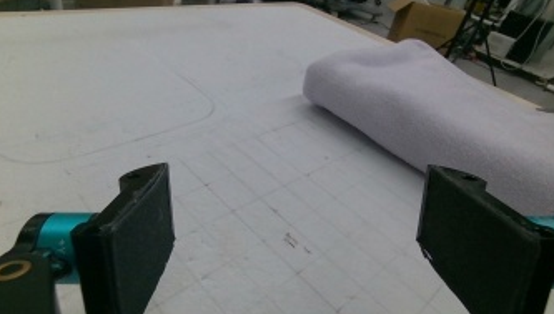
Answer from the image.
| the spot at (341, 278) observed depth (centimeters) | 17 |
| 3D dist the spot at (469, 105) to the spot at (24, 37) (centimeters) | 36 |
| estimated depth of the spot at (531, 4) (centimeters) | 300 |
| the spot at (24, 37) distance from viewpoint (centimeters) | 30 |
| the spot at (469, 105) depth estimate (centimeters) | 27 |
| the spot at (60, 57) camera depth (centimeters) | 28 |
